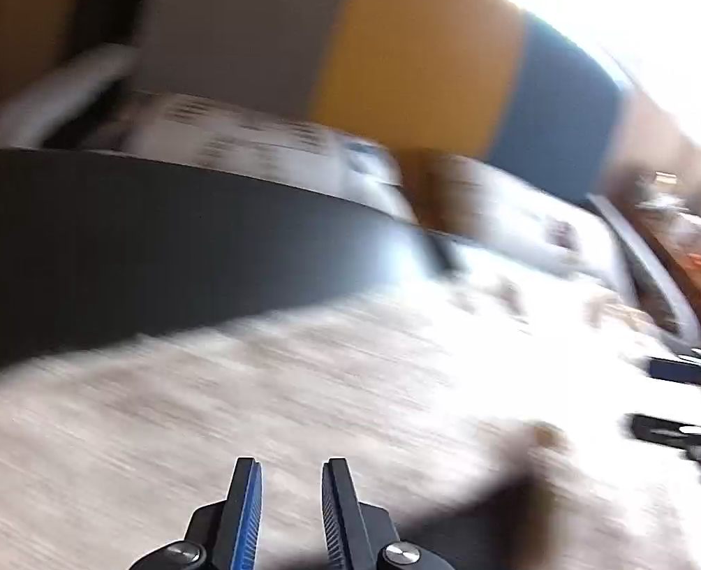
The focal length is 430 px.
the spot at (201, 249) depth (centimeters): 25.5
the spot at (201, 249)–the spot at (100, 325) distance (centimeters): 8.3
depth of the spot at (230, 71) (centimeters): 74.5
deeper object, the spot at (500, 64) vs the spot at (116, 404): spot at (500, 64)
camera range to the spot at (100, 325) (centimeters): 19.2
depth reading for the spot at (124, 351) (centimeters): 18.7
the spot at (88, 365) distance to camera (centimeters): 17.4
